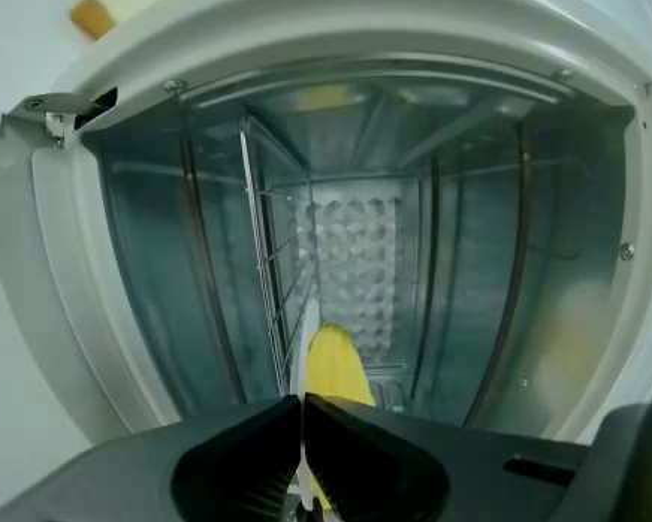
The spot at pixel <100, 241> is at a depth of 7 cm.
The spot at pixel <308, 400> is more remote from the camera than the spot at pixel <355, 433> by 3 cm.
The spot at pixel <352, 413> lies at roughly 8 cm from the camera.
The depth at the spot at pixel <404, 446> is 5 cm.
The image puts the spot at pixel <159, 437> at a depth of 5 cm.
